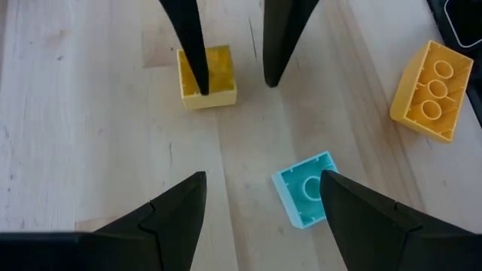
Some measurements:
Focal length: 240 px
Please say if the small turquoise plastic block is on the left or right of the tool.

Right, that's it.

Along the viewing direction, how far away is the small turquoise plastic block? A rough figure will do.

About 13 cm from the camera.

